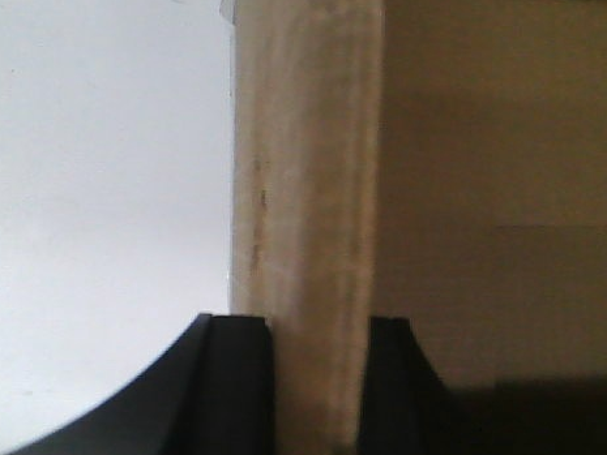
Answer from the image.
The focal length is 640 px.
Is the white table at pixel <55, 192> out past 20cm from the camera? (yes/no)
yes
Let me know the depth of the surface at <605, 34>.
36.4cm
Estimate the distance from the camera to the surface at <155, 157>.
43.2cm
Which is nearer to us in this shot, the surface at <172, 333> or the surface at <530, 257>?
the surface at <530, 257>
